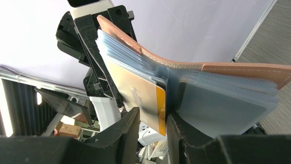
hmm, the sleeves at x=222, y=108... left of my hand or right? -> right
From this vantage point, how far off is the sleeves at x=222, y=108? Give it in cm. -> 10.8 centimetres
How close are the fingertips to the orange-edged credit card at x=143, y=96, distance-wise? Give it in cm. -> 2.4 centimetres
